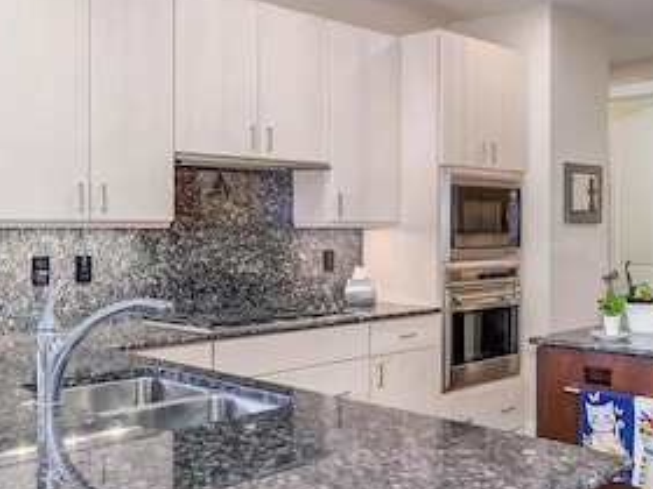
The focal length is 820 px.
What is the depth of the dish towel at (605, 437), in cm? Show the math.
Edges: (614, 391), (614, 480)
Real span ≈ 31.1 cm
Span in pixels = 480 − 391 = 89 px
Depth = focal length × real span ÷ span in pixels = 820 × 31.1 ÷ 89 = 286.5 cm
